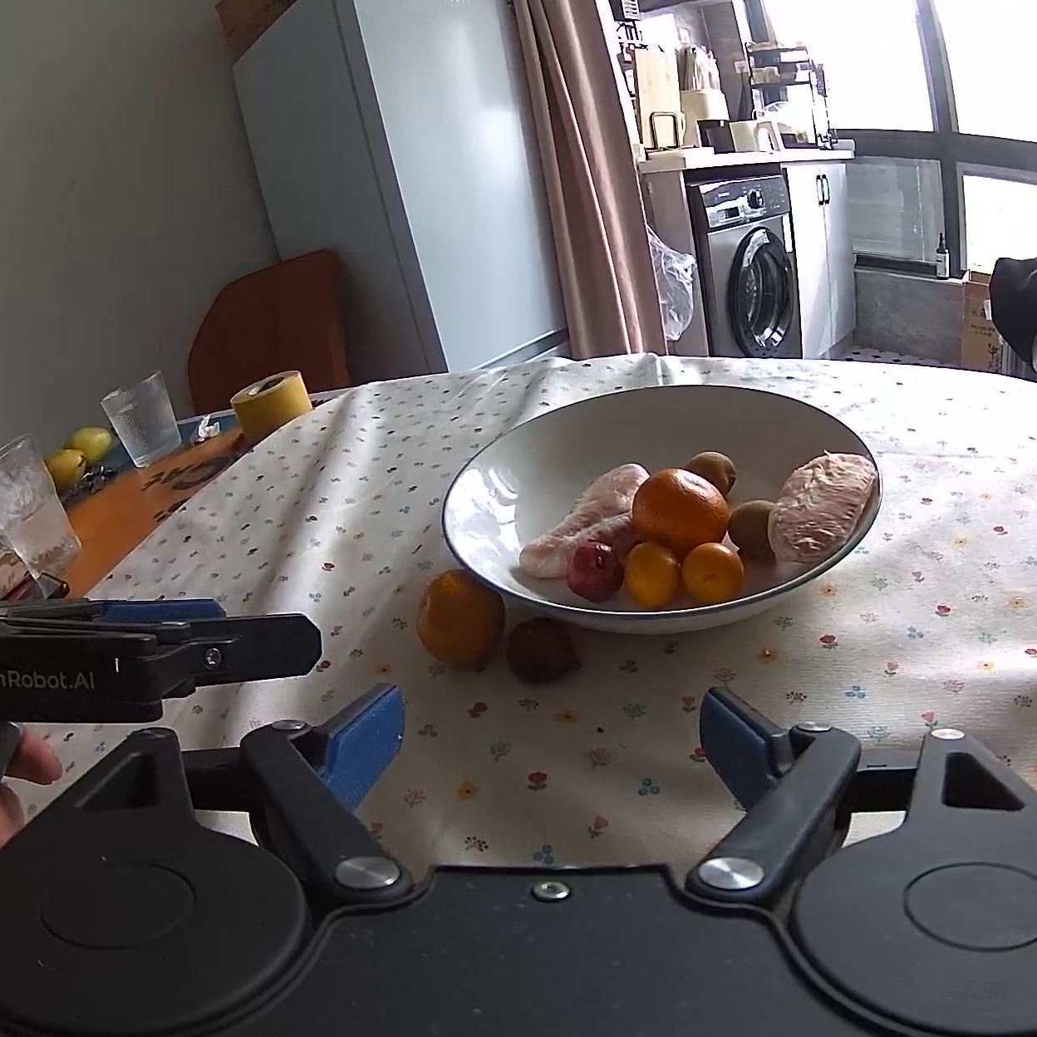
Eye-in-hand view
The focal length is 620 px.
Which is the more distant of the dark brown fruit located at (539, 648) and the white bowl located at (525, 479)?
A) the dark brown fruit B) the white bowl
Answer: B) the white bowl
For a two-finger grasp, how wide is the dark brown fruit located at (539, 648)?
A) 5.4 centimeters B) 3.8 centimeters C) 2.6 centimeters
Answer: C) 2.6 centimeters
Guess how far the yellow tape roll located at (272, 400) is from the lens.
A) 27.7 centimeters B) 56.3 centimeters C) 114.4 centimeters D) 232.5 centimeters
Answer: B) 56.3 centimeters
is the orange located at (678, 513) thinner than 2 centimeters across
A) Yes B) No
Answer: B) No
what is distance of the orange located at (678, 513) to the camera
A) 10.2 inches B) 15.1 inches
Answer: A) 10.2 inches
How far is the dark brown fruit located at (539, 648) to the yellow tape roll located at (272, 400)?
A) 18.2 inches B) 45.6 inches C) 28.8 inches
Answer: A) 18.2 inches
